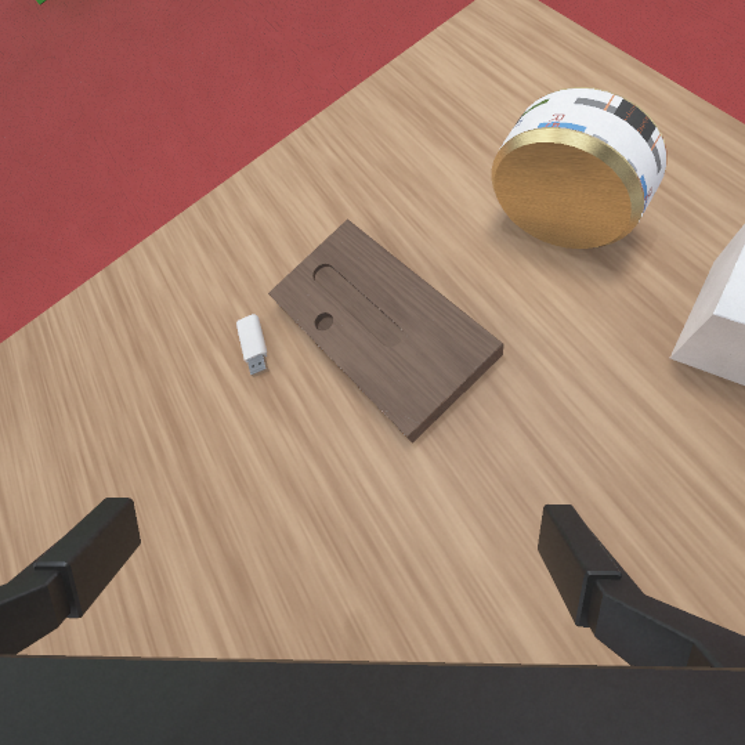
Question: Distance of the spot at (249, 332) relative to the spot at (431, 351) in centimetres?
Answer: roughly 13.3 cm

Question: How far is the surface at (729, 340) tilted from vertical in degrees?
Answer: roughly 0°

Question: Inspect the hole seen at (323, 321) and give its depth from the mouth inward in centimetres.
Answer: roughly 0.6 cm

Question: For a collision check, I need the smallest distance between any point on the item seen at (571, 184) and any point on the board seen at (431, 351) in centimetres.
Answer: roughly 6.5 cm

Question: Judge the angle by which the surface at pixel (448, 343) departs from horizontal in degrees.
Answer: roughly 0°

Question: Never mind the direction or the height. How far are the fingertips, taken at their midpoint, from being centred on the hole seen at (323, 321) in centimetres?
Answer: roughly 14.2 cm

